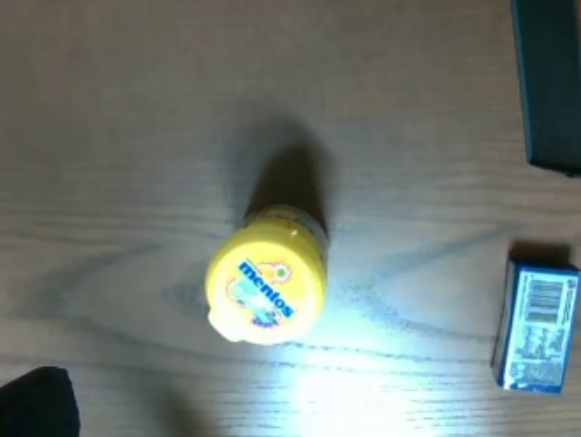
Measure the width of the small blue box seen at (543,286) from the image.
about 4 cm

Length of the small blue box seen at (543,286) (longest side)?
about 8 cm

